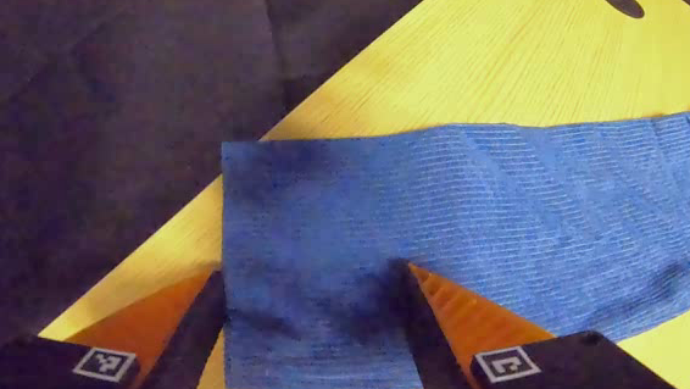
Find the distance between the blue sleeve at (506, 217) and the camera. 163 mm.
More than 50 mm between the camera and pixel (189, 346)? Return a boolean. True
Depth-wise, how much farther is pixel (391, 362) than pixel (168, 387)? 55 mm.
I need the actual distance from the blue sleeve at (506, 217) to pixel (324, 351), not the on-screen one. 99 mm.
